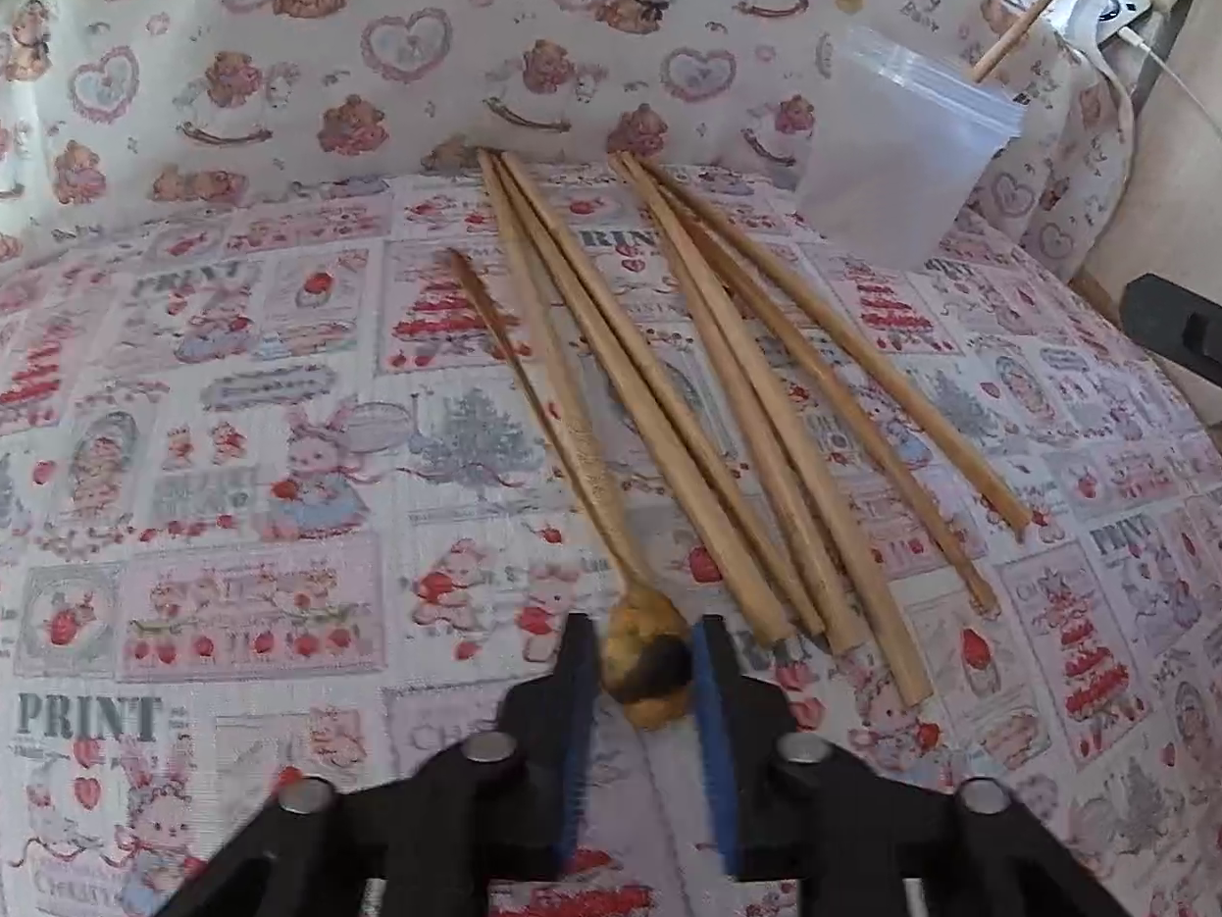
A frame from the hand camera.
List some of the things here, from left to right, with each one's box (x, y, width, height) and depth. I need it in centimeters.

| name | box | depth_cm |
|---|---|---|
| wooden spoon | [448, 249, 243, 481] | 11.8 |
| wooden chopstick | [453, 151, 201, 435] | 16.7 |
| wooden chopstick | [503, 166, 289, 482] | 13.9 |
| wooden chopstick | [662, 234, 183, 403] | 15.0 |
| wooden chopstick | [667, 194, 332, 423] | 21.2 |
| translucent plastic cup | [796, 27, 229, 245] | 20.6 |

